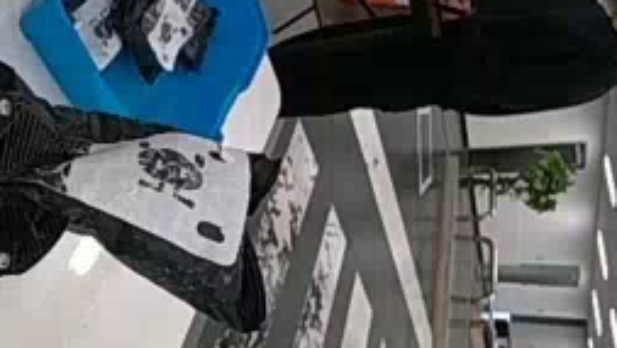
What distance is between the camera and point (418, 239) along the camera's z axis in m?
6.330

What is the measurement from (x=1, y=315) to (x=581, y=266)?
31.976ft

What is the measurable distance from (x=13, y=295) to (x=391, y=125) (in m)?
5.059

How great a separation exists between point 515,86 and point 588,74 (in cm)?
18.4

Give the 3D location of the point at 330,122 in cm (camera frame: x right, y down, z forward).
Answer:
(13.2, -33.8, 356.7)

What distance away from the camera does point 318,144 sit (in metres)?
3.345

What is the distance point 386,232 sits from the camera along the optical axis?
16.081ft

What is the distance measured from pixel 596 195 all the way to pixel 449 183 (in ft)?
6.905

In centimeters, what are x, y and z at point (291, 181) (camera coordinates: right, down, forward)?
(-10.1, 4.0, 289.3)

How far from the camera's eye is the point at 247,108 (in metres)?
0.782

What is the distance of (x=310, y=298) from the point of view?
3102mm

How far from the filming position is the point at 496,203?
876.0cm

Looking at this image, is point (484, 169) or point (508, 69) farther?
point (484, 169)

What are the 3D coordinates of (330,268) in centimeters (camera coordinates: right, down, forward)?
(12.9, 60.9, 343.3)

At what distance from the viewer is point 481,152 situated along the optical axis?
848.1 cm

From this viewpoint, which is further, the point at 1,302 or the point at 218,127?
the point at 218,127

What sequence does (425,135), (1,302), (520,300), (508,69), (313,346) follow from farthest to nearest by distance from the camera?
(520,300), (425,135), (313,346), (508,69), (1,302)

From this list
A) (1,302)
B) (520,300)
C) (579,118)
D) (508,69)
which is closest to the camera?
(1,302)

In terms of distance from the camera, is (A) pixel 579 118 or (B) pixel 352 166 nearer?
(B) pixel 352 166

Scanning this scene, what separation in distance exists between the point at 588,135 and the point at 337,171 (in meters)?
5.904

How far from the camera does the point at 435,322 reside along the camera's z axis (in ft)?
23.057

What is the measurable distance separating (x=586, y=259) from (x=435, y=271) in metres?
3.056

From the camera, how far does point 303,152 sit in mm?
3096
